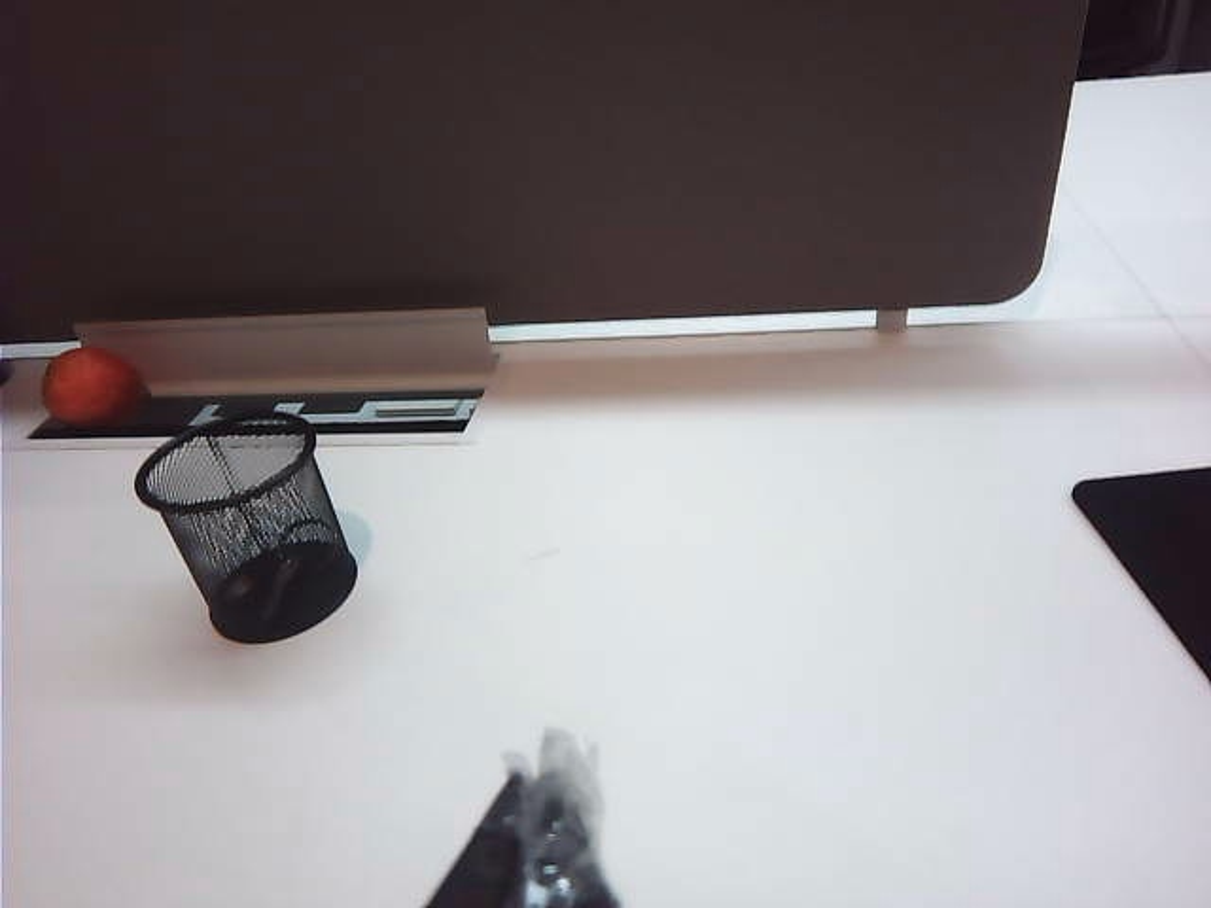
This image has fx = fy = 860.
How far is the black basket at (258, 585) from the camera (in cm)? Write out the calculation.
Real size: about 12.7 cm
Edge pixels: (204, 425), (318, 621)
Size in pixels = sqrt((318 - 204)^2 + (621 - 425)^2) = 227 px
Depth = focal length * real size / size in pixels = 860 * 12.7 / 227 = 48.1 cm
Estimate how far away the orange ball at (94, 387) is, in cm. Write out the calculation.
Real size: about 6.2 cm
Edge pixels: (94, 349), (94, 424)
Size in pixels = 424 - 349 = 75 px
Depth = focal length * real size / size in pixels = 860 * 6.2 / 75 = 71.1 cm
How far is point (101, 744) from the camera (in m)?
0.429
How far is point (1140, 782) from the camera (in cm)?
35.5
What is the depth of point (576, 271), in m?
0.685
